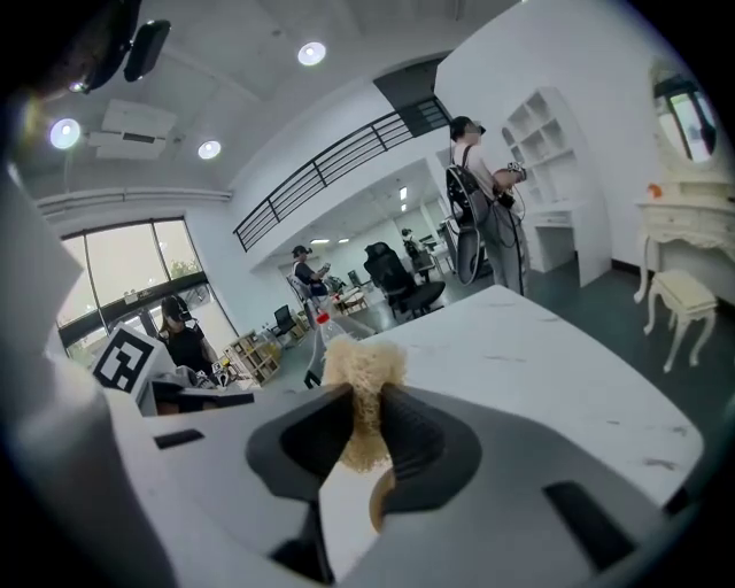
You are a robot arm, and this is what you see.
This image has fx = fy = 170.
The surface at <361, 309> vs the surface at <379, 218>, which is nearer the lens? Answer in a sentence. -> Of the surface at <361, 309> and the surface at <379, 218>, the one in front from the camera's view is the surface at <361, 309>.
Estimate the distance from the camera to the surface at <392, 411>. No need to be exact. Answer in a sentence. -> The scene depth at the surface at <392, 411> is 0.1 metres.
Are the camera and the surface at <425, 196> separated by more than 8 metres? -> no
